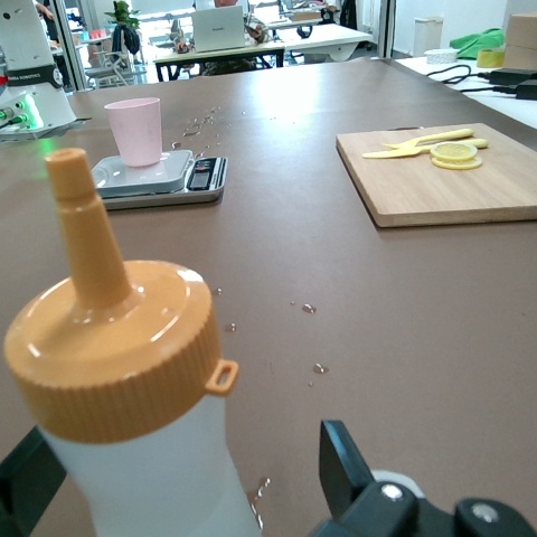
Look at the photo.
closer to camera (the orange cap vs the pink cup at (134, 118)):
the orange cap
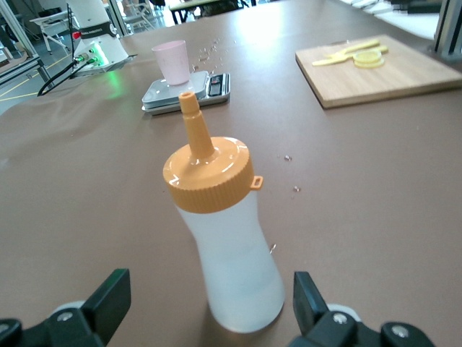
closer to camera (the pink cup vs the orange cap):
the orange cap
